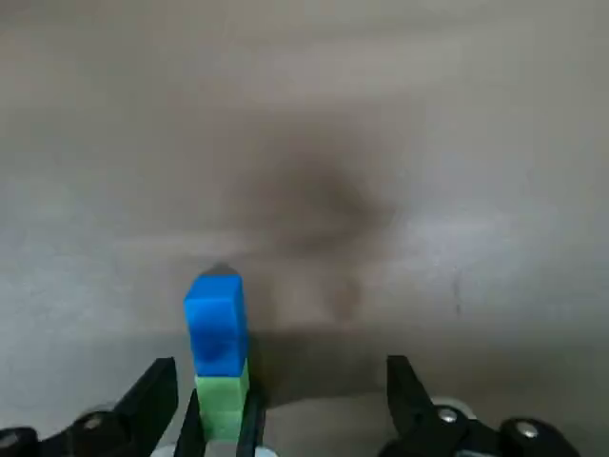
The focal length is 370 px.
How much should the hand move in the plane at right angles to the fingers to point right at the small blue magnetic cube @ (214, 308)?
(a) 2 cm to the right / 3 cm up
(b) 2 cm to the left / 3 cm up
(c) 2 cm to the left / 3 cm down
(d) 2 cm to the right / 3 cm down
b

